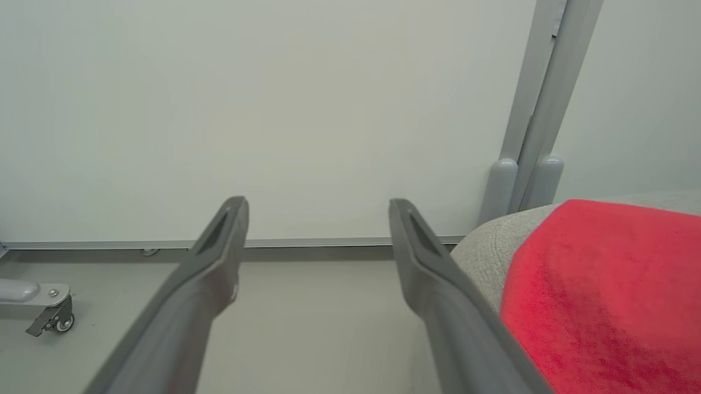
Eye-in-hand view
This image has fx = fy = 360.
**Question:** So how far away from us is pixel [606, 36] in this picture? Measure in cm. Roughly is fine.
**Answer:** 47 cm

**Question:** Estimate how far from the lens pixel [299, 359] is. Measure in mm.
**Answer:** 549 mm

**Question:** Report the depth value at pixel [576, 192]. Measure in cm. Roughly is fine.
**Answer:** 62 cm

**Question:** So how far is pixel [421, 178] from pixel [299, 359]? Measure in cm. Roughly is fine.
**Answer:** 34 cm

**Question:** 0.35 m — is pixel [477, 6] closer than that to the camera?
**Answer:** no

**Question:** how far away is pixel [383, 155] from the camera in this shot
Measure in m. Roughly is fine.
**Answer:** 0.56 m

